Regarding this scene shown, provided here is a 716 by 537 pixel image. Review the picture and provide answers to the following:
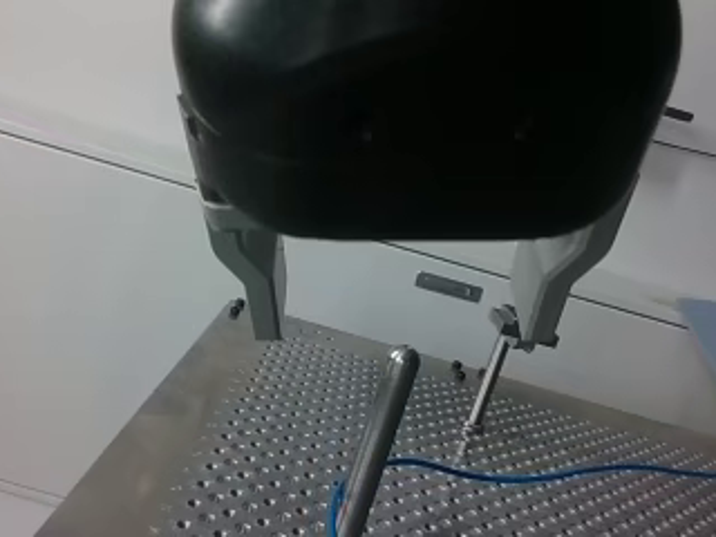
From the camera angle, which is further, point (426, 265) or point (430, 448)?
point (426, 265)

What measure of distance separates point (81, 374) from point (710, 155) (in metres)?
1.25

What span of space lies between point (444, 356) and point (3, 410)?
85.0 centimetres

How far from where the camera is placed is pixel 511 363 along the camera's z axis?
1178 millimetres

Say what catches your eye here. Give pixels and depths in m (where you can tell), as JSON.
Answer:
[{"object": "blue cable", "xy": [587, 473]}, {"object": "post", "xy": [379, 437], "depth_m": 0.237}, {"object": "table", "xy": [240, 446], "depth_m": 0.447}]

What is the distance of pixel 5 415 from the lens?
1302 mm

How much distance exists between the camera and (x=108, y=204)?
3.912ft

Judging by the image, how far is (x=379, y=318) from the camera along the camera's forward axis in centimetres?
118.5

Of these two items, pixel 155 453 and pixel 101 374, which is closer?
pixel 155 453

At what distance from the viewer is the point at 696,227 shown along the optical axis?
1.30m

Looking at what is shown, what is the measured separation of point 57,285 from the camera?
4.045ft

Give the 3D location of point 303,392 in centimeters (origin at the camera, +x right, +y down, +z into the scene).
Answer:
(-4.5, 10.2, 55.2)

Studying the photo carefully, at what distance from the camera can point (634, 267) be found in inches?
52.23

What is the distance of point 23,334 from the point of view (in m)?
1.26

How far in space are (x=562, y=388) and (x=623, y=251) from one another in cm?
32.0

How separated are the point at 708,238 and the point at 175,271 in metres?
1.00

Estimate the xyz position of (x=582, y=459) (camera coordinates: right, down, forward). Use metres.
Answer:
(0.194, 0.165, 0.586)

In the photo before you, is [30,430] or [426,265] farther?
[30,430]
